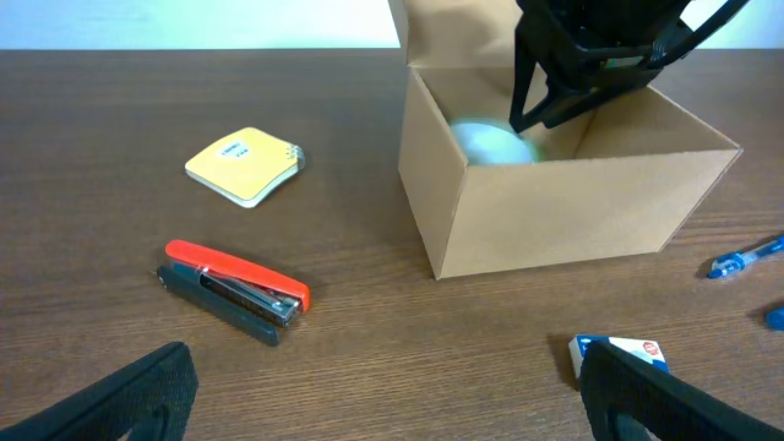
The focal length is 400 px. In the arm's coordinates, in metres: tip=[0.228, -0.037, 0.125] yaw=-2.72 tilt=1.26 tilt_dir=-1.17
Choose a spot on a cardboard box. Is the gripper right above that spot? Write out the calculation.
Cardboard box: at (597, 203)
Spot straight below the gripper: below the picture
Offset right in the picture ≈ 0.140 m
Offset up in the picture ≈ 0.149 m
Picture right, in the arm's axes = (cos(yaw), sin(yaw)) = (cos(-2.72), sin(-2.72)) = (-0.912, -0.409)
Picture up, in the arm's axes = (-sin(yaw), cos(yaw)) = (0.409, -0.912)
Move = offset right × picture right + offset up × picture up = 0.140 × (-0.912, -0.409) + 0.149 × (0.409, -0.912) = (-0.067, -0.193) m
Target = tip + move = (0.228, -0.037) + (-0.067, -0.193) = (0.161, -0.230) m
Length of the move = √((-0.067)² + (-0.193)²) = 0.204 m
Lined up (within 0.02 m)? 0.204 ≥ 0.02, so no
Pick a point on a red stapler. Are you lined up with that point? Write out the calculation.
Red stapler: at (249, 294)
Spot straight below the gripper: below the picture
Offset right in the picture ≈ -0.080 m
Offset up in the picture ≈ 0.100 m
Picture right, in the arm's axes = (cos(yaw), sin(yaw)) = (cos(-2.72), sin(-2.72)) = (-0.912, -0.409)
Picture up, in the arm's axes = (-sin(yaw), cos(yaw)) = (0.409, -0.912)
Move = offset right × picture right + offset up × picture up = -0.080 × (-0.912, -0.409) + 0.100 × (0.409, -0.912) = (0.114, -0.058) m
Target = tip + move = (0.228, -0.037) + (0.114, -0.058) = (0.342, -0.095) m
Length of the move = √(0.114² + (-0.058)²) = 0.128 m
Lined up (within 0.02 m)? 0.128 ≥ 0.02, so no
